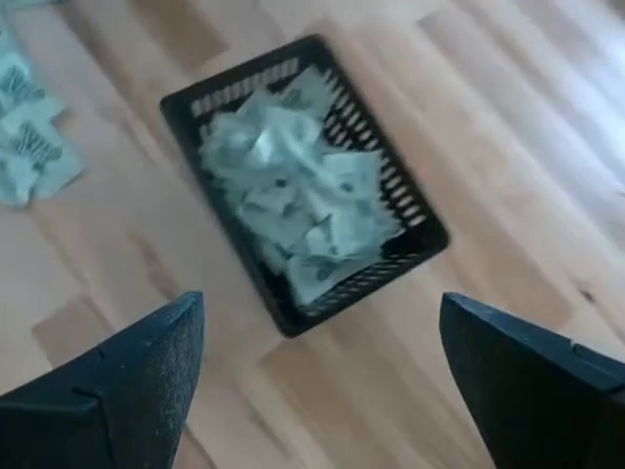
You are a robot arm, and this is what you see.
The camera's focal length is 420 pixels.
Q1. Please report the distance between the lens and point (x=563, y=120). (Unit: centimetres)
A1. It's 34.5 cm away.

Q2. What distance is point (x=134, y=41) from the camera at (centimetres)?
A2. Around 30.6 cm.

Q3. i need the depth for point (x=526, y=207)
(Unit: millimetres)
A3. Roughly 323 mm.

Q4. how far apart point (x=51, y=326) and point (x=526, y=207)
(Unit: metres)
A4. Close to 0.337 m.

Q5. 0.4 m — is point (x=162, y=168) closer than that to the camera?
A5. yes

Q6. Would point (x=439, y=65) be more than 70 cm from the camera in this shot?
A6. no

